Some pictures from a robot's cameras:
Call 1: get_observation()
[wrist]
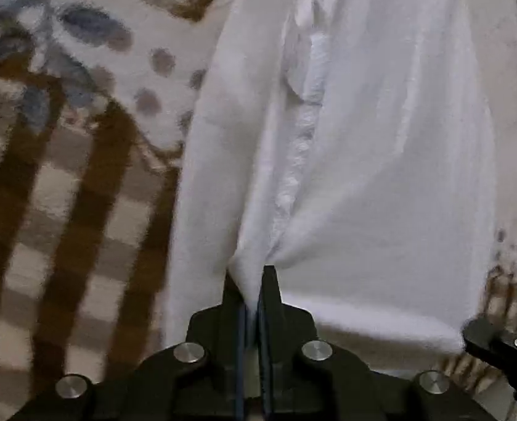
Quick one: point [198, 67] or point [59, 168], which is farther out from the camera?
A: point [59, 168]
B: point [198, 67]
B: point [198, 67]

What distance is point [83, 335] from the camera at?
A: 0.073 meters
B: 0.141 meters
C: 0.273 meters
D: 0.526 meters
B: 0.141 meters

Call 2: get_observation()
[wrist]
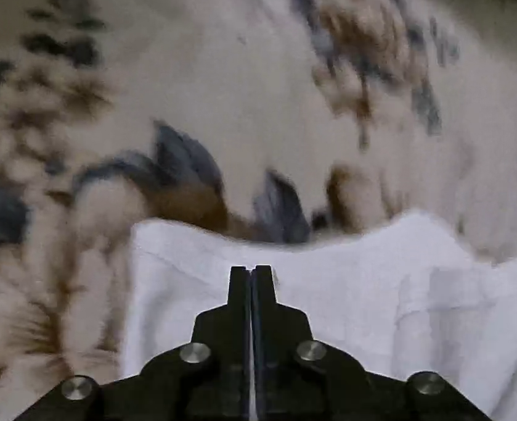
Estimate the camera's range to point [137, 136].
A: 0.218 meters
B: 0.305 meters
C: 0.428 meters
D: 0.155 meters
A: 0.218 meters

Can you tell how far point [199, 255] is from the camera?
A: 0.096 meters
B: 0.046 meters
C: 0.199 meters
C: 0.199 meters

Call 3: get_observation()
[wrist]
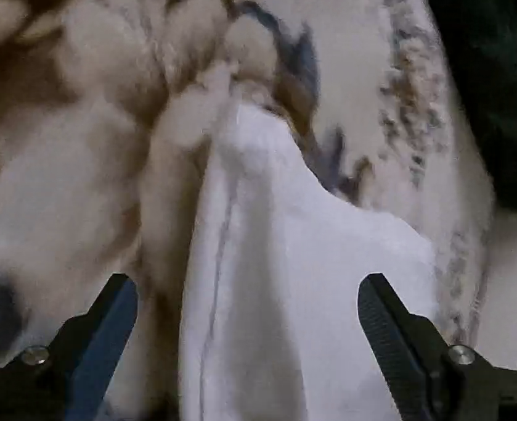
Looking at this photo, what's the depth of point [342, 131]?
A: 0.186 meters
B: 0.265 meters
B: 0.265 meters

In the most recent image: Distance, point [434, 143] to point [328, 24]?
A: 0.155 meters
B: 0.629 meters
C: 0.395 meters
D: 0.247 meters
D: 0.247 meters

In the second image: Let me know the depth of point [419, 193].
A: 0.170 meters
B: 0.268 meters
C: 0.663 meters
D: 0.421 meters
B: 0.268 meters

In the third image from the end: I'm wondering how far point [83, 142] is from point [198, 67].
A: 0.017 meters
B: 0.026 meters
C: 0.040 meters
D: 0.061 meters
D: 0.061 meters

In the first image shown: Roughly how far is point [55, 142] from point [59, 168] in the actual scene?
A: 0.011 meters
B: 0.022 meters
A: 0.011 meters

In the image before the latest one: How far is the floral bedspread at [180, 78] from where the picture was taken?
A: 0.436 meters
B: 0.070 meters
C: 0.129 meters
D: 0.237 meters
D: 0.237 meters

